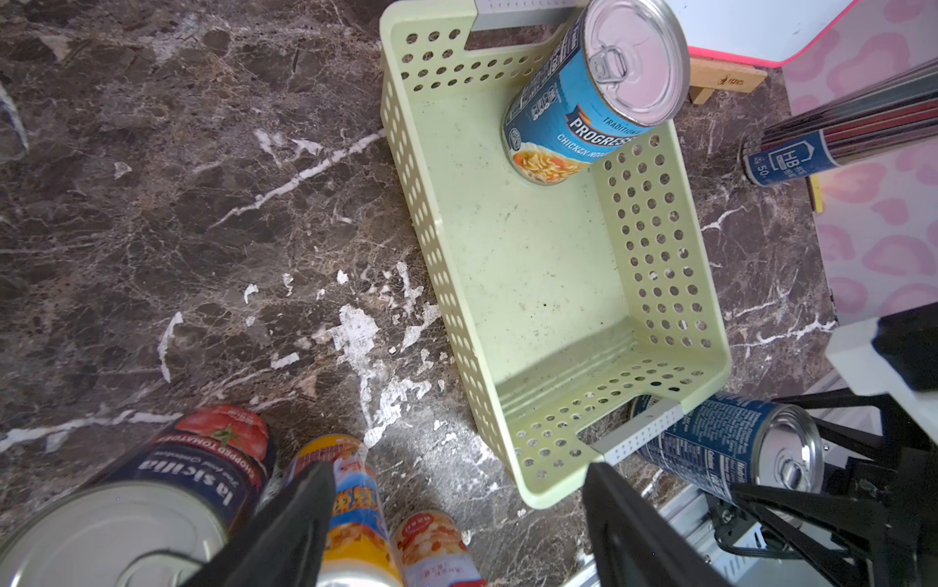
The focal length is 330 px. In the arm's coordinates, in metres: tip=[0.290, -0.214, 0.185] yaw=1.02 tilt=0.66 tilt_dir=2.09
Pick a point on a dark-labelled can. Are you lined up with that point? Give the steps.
Dark-labelled can: pixel (154, 514)
Going straight down, the gripper lands at: (381, 383)
Gap right in the picture ≈ -0.096 m
Gap up in the picture ≈ -0.025 m
Picture right, in the arm's axes = (cos(yaw), sin(yaw)) = (cos(1.02), sin(1.02)) = (0.523, 0.852)
Picture up, in the arm's axes = (-sin(yaw), cos(yaw)) = (-0.852, 0.523)
Move = gap right * picture right + gap up * picture up = -0.096 * (0.523, 0.852) + (-0.025) * (-0.852, 0.523) = (-0.029, -0.095) m
New position = tip + move = (0.290, -0.214) + (-0.029, -0.095) = (0.261, -0.309) m
Length of the move = sqrt((-0.029)^2 + (-0.095)^2) = 0.099 m
Lined up (within 0.02 m)? 0.099 >= 0.02, so no
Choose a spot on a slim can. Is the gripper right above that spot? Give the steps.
Slim can: pixel (359, 561)
Going straight down, the gripper lands at: (381, 383)
Gap right in the picture ≈ -0.023 m
Gap up in the picture ≈ -0.041 m
Picture right, in the arm's axes = (cos(yaw), sin(yaw)) = (cos(1.02), sin(1.02)) = (0.523, 0.852)
Picture up, in the arm's axes = (-sin(yaw), cos(yaw)) = (-0.852, 0.523)
Move = gap right * picture right + gap up * picture up = -0.023 * (0.523, 0.852) + (-0.041) * (-0.852, 0.523) = (0.023, -0.041) m
New position = tip + move = (0.290, -0.214) + (0.023, -0.041) = (0.313, -0.255) m
Length of the move = sqrt(0.023^2 + (-0.041)^2) = 0.047 m
Lined up (within 0.02 m)? 0.047 >= 0.02, so no
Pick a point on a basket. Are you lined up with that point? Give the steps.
Basket: pixel (571, 278)
Going straight down, the gripper lands at: (381, 383)
Gap right in the picture ≈ 0.176 m
Gap up in the picture ≈ 0.084 m
Picture right, in the arm's axes = (cos(yaw), sin(yaw)) = (cos(1.02), sin(1.02)) = (0.523, 0.852)
Picture up, in the arm's axes = (-sin(yaw), cos(yaw)) = (-0.852, 0.523)
Move = gap right * picture right + gap up * picture up = 0.176 * (0.523, 0.852) + 0.084 * (-0.852, 0.523) = (0.020, 0.194) m
New position = tip + move = (0.290, -0.214) + (0.020, 0.194) = (0.310, -0.020) m
Length of the move = sqrt(0.020^2 + 0.194^2) = 0.195 m
Lined up (within 0.02 m)? 0.195 >= 0.02, so no
